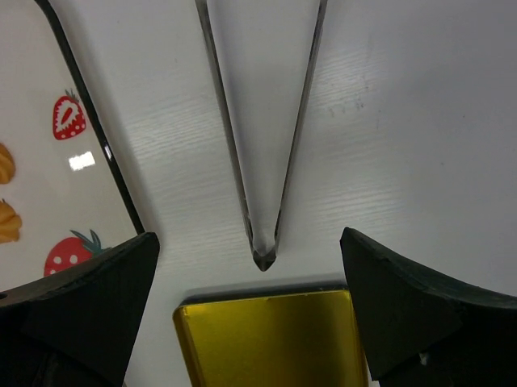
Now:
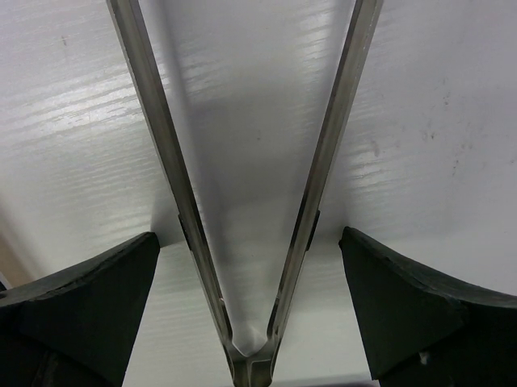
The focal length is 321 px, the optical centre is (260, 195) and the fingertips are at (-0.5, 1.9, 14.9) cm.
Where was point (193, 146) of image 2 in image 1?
[233, 104]
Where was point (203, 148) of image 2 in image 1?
[238, 105]
